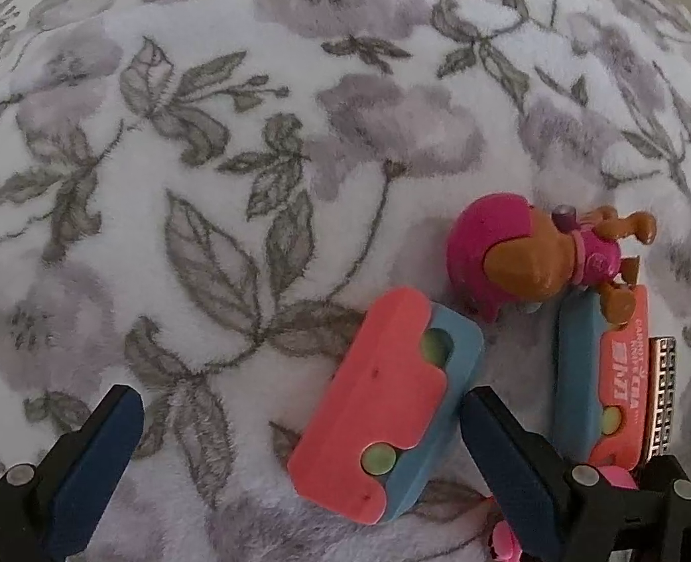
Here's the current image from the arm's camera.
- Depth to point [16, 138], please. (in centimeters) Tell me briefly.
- Approximately 14.1 cm.
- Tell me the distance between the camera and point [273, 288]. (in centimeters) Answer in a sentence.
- It's 13.8 cm away.
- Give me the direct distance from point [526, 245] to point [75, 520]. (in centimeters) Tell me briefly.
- About 13.1 cm, straight-line.
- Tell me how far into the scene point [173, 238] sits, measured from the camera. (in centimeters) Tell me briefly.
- About 13.8 cm from the camera.
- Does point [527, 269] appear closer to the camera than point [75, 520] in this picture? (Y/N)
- N
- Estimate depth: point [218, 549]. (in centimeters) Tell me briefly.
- Looks like 11.8 cm.
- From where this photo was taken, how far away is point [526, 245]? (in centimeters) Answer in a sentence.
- I'd say 10.7 cm.
